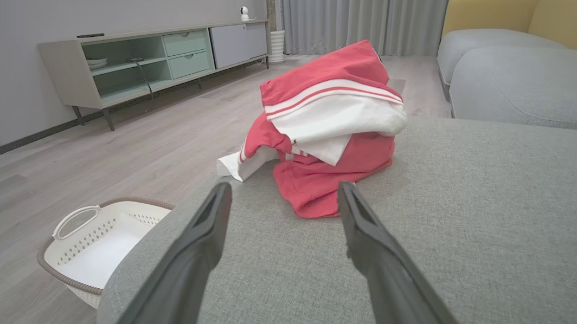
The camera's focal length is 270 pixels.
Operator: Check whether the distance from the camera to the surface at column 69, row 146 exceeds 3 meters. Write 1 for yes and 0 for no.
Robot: 0
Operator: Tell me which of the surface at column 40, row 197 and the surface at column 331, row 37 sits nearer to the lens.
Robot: surface at column 40, row 197
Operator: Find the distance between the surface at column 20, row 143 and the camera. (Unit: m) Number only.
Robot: 1.40
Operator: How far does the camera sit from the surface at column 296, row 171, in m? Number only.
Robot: 0.29
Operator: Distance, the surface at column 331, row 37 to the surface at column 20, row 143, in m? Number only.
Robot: 3.44
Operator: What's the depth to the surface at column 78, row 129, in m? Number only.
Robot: 1.61
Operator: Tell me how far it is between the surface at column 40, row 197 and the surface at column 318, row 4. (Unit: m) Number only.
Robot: 3.63
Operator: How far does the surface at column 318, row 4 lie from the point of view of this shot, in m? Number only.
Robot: 3.52
